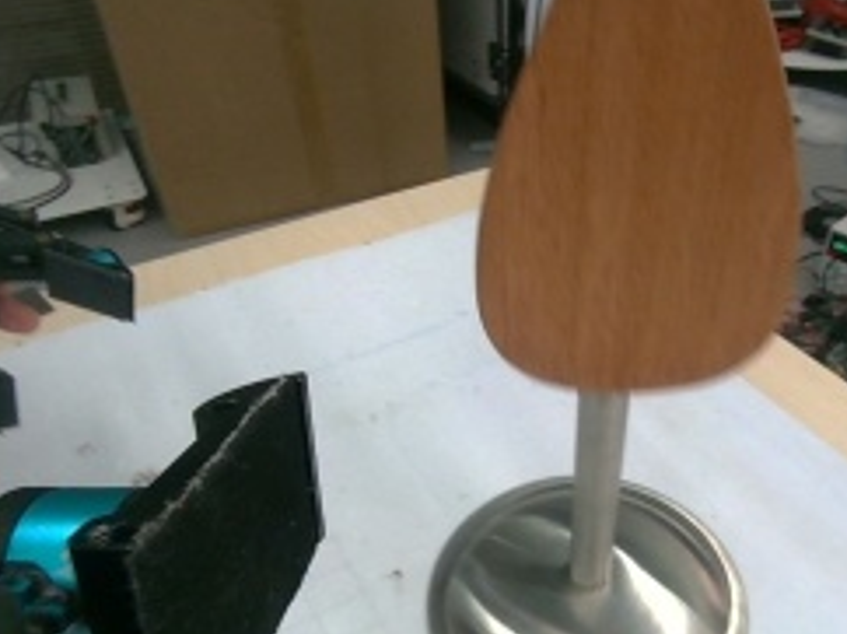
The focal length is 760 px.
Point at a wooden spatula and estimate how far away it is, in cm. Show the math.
Pixel: (638, 208)
Opposite edges: (477, 276), (789, 276)
Span in the image = 789 - 477 = 312 px
Actual span ≈ 7.4 cm
Depth = focal length · actual span / span in the image = 760 · 7.4 / 312 = 18.0 cm
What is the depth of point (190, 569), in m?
0.068
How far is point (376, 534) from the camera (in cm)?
38.7
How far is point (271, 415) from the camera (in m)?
0.085
